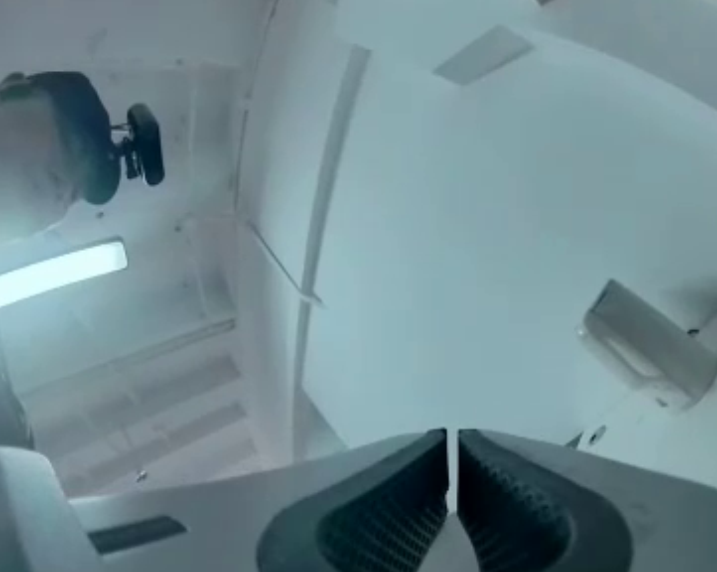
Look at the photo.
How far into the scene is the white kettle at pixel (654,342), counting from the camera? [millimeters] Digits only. 296
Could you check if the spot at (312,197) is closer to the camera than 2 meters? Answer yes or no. yes
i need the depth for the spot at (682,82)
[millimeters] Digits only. 220
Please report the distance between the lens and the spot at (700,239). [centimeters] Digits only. 32.3
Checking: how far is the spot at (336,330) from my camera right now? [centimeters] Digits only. 150.1
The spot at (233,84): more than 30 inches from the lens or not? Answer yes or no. yes
